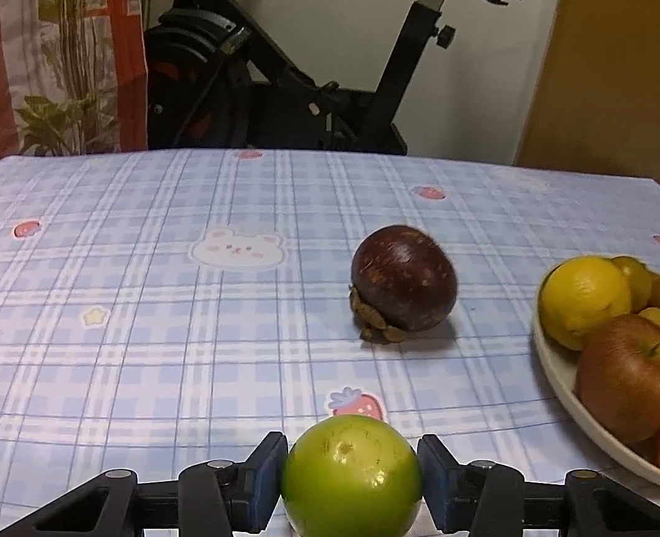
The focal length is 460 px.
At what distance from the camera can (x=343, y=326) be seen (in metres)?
0.259

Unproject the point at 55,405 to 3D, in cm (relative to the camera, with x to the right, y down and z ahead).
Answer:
(-13.8, 6.4, 19.3)

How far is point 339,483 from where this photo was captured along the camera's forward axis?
0.110 meters

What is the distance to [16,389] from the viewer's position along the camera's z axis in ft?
0.643

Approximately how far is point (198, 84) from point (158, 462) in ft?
3.437

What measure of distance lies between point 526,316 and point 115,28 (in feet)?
3.252

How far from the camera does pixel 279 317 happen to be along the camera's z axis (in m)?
0.259

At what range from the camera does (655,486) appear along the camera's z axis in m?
0.177

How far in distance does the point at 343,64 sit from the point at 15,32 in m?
0.852

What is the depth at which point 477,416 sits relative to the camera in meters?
0.215

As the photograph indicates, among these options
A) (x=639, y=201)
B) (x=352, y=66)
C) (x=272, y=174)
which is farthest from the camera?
(x=352, y=66)

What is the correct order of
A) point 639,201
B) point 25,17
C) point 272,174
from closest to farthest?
point 272,174
point 639,201
point 25,17

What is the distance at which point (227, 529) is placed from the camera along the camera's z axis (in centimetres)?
7.0

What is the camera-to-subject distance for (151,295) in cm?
26.4

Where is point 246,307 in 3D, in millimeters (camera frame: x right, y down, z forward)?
(-48, 22, 263)

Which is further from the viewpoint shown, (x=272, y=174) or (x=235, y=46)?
(x=235, y=46)

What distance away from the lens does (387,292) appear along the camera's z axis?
0.227 m

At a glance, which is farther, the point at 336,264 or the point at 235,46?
the point at 235,46

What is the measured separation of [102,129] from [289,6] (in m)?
0.615

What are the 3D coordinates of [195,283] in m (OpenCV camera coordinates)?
(-0.083, 0.008, 0.276)

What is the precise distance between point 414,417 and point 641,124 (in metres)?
0.585

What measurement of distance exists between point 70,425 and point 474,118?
1.227 m

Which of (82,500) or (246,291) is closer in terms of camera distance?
(82,500)
